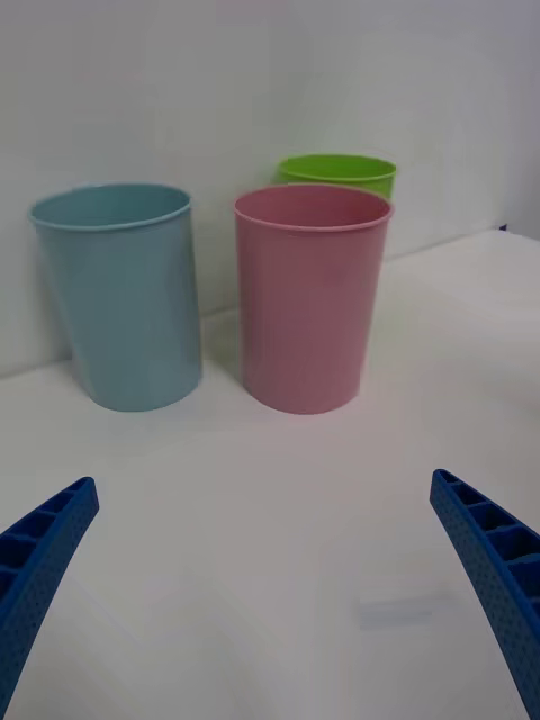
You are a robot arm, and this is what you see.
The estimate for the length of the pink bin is 26.8 cm.
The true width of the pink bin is 14.2 cm.
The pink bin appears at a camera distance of 41.4 cm.
